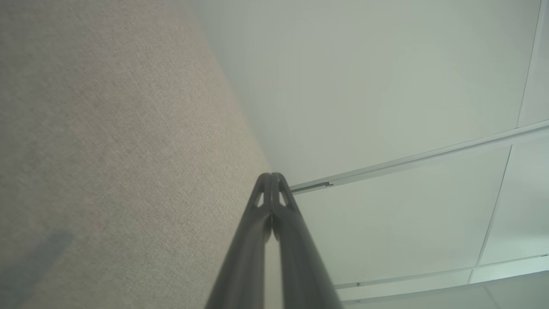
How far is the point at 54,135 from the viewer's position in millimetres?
127

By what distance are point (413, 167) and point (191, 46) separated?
874 millimetres

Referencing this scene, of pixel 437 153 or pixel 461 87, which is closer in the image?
pixel 461 87

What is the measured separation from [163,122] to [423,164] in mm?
915

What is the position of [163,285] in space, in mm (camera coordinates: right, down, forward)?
(-93, 101, 172)

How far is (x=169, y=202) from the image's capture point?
19.6cm

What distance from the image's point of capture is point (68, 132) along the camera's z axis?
0.441 ft

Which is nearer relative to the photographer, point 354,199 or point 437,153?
point 437,153

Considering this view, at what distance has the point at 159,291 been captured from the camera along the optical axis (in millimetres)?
167

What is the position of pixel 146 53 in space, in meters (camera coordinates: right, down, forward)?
(-0.136, -0.117, 0.216)

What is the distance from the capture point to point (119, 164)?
162 millimetres

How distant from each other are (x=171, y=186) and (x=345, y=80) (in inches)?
25.24

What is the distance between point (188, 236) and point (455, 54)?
0.853 m

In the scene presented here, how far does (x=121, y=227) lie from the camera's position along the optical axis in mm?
153

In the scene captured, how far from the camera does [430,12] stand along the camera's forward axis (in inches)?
22.08

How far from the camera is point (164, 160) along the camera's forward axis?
8.05 inches

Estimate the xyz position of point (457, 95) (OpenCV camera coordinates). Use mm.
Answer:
(600, -228, 667)

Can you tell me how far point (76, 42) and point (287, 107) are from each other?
63.0 centimetres

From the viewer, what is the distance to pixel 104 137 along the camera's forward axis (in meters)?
0.156

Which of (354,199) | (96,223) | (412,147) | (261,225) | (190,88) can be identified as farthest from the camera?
(354,199)

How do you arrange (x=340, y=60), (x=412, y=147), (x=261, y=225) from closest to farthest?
(x=261, y=225) → (x=340, y=60) → (x=412, y=147)

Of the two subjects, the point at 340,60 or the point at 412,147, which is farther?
the point at 412,147

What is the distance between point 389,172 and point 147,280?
914 millimetres
